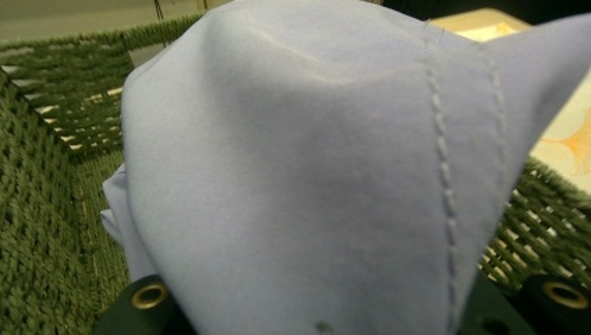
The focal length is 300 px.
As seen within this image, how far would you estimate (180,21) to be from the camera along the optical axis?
0.259 metres

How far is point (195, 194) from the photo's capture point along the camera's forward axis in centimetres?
6.9

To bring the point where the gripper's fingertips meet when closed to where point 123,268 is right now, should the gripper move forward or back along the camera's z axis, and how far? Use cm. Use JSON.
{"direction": "forward", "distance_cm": 10.9}

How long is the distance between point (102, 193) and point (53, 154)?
0.159ft

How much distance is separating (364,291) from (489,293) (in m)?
0.028

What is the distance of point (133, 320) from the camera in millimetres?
62

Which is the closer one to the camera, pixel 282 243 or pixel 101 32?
pixel 282 243

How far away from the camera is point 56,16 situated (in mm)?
1011

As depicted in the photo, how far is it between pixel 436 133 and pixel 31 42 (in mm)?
284

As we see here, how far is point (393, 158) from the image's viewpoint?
2.21 inches

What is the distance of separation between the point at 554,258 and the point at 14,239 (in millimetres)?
287

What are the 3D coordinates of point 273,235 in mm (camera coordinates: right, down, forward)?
(-4, 14, 62)

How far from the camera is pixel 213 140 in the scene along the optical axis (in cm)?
7.5

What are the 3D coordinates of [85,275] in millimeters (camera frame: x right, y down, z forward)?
(-147, 76, 211)

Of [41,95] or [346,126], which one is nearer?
[346,126]

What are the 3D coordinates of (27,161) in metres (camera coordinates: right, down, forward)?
(-0.174, -0.004, 0.194)

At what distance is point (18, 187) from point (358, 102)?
203mm

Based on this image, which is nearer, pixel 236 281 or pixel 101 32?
pixel 236 281

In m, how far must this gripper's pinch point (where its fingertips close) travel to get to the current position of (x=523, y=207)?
0.140

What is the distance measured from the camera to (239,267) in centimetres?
6.1

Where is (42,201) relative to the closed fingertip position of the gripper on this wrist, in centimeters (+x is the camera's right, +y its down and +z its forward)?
(-17.1, 1.4, 7.8)

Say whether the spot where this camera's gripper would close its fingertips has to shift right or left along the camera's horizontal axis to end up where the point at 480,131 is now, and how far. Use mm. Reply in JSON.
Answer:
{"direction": "right", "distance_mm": 24}

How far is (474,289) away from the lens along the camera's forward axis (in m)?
0.063

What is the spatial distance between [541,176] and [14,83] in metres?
0.358

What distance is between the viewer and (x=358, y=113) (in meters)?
0.059
